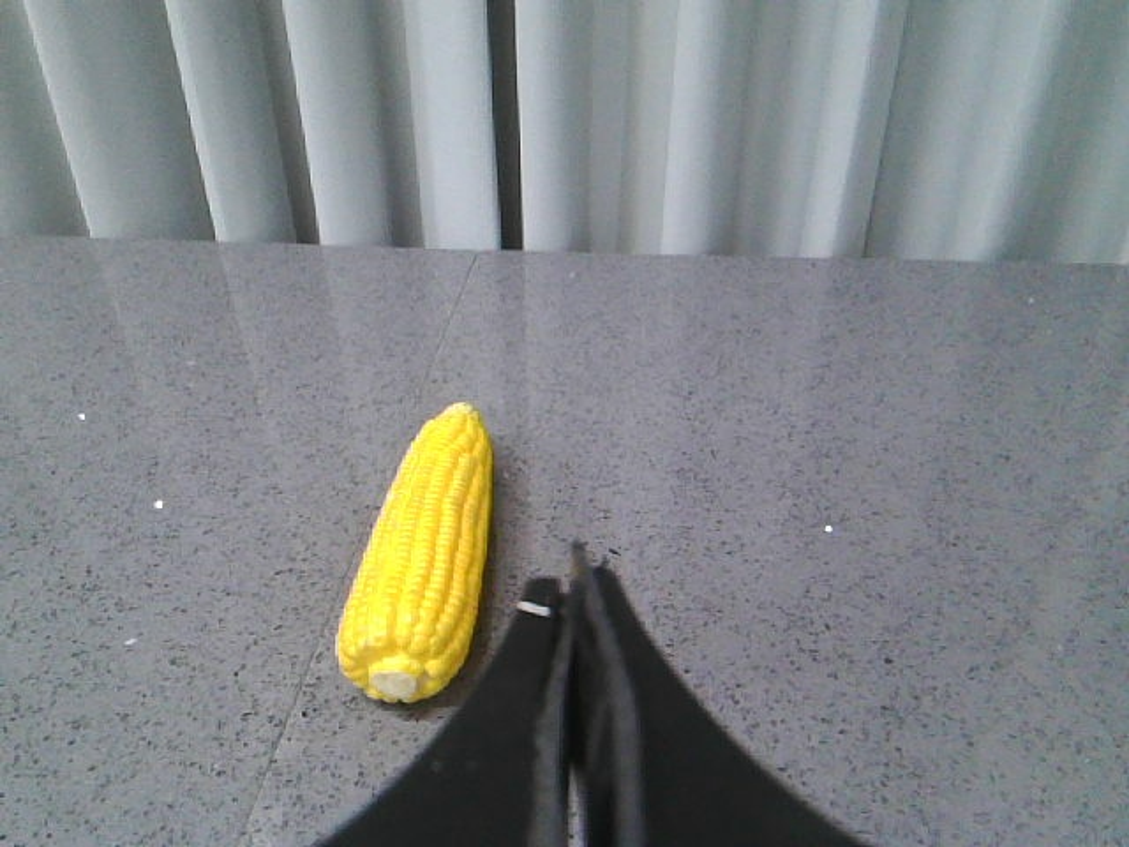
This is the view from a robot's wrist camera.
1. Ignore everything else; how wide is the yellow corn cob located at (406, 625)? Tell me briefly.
About 4.8 cm, judging by the image.
